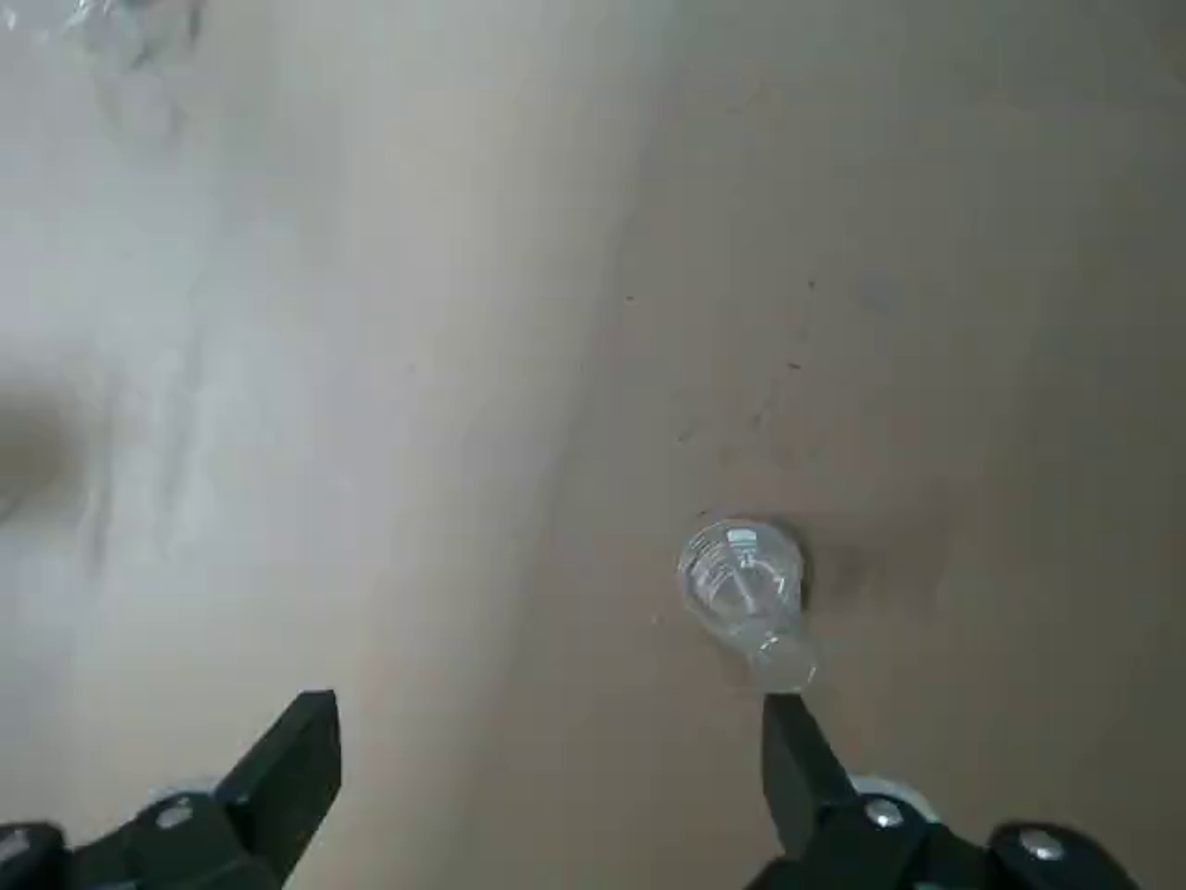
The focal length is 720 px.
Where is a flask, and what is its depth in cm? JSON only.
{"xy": [744, 575], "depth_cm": 50.7}
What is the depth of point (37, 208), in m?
0.489
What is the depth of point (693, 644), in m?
0.516
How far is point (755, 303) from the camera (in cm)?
48.3
